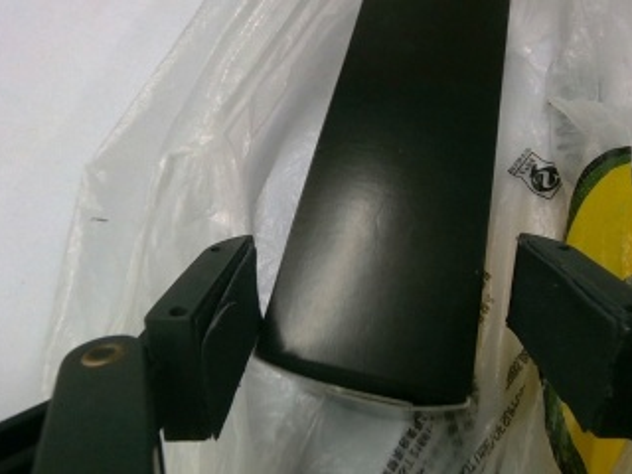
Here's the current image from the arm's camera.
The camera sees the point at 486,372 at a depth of 13.3 centimeters.
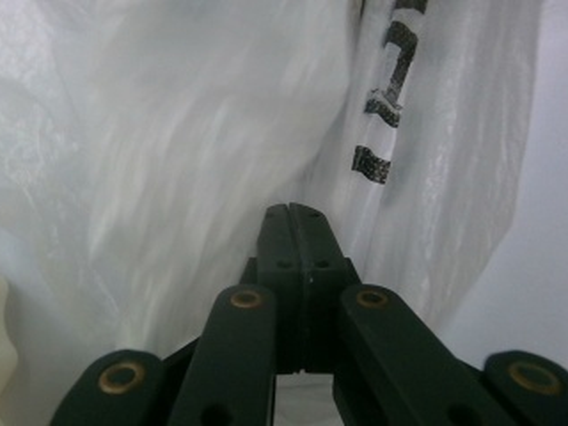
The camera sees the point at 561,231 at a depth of 12.3 centimeters.
